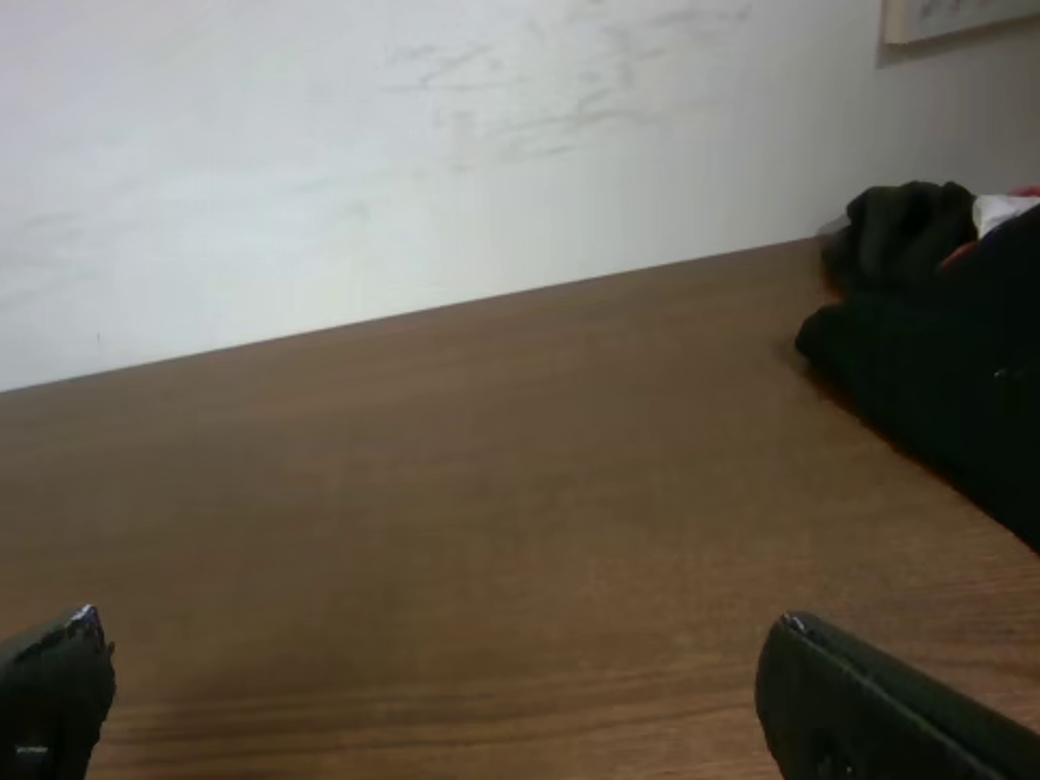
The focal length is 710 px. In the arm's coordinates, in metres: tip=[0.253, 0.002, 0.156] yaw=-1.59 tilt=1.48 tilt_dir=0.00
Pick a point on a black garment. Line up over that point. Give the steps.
Black garment: at (982, 365)
Going straight down, the gripper lands: below the image
Error right in the image ≈ 0.253 m
Error up in the image ≈ 0.253 m
Image right, in the arm's axes = (cos(yaw), sin(yaw)) = (cos(-1.59), sin(-1.59)) = (-0.019, -1.000)
Image up, in the arm's axes = (-sin(yaw), cos(yaw)) = (1.000, -0.019)
Move = error right × image right + error up × image up = 0.253 × (-0.019, -1.000) + 0.253 × (1.000, -0.019) = (0.248, -0.258) m
Goal = tip + move = (0.253, 0.002) + (0.248, -0.258) = (0.501, -0.256) m
Distance to move = √(0.248² + (-0.258)²) = 0.358 m
Lined up before moving (within 0.02 m)? 0.358 ≥ 0.02, so no
